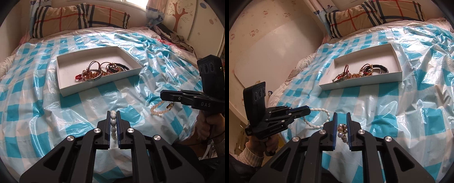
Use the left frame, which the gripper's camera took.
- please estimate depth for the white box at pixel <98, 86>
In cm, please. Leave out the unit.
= 25.5
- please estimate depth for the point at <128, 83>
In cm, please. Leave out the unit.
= 28.7
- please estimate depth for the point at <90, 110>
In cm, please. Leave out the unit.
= 19.9
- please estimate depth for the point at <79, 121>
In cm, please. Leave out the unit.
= 16.7
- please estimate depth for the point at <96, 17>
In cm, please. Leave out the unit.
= 69.5
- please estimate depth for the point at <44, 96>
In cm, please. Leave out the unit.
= 18.5
